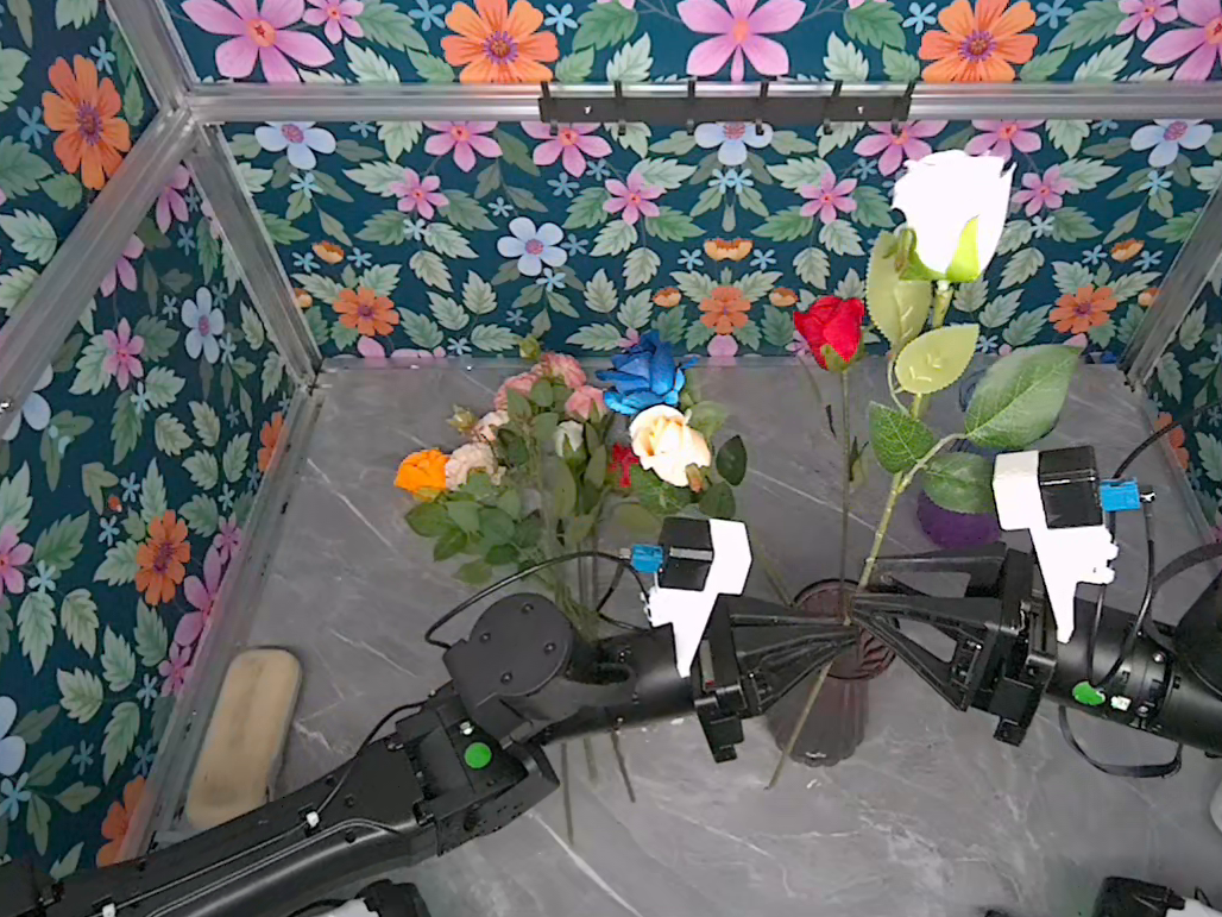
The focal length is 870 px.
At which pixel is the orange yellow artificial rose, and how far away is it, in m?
(423, 472), 1.050 m
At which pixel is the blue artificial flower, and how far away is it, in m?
(650, 375), 0.611 m
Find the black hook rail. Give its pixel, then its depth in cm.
(820, 106), 93.8 cm
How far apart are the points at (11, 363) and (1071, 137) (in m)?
1.064
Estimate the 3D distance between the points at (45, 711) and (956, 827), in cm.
84.5
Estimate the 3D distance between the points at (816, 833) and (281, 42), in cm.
96.3
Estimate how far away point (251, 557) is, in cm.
107.0
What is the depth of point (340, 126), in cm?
97.9
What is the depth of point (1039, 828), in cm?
83.8
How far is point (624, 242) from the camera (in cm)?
111.0
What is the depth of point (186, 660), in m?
0.991
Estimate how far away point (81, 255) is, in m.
0.775
